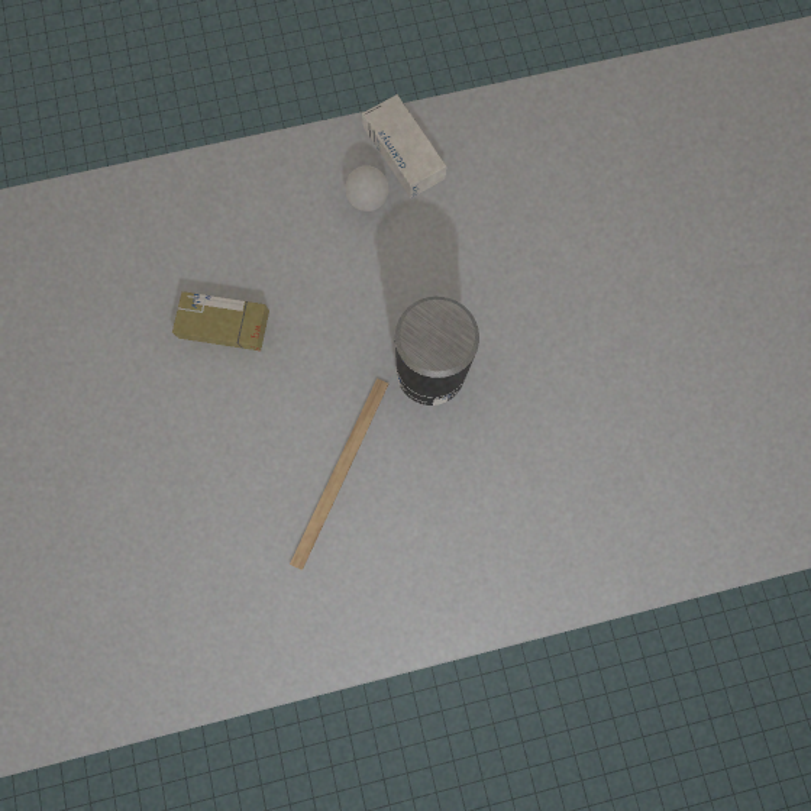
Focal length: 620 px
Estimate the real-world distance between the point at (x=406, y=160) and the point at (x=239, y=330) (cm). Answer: Approx. 23.6 cm
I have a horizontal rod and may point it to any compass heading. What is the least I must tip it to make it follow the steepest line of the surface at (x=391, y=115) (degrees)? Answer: Approx. 0 degrees
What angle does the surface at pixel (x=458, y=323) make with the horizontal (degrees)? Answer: Approx. 0 degrees
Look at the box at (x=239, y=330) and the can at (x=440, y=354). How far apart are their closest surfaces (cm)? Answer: Approx. 13.3 cm
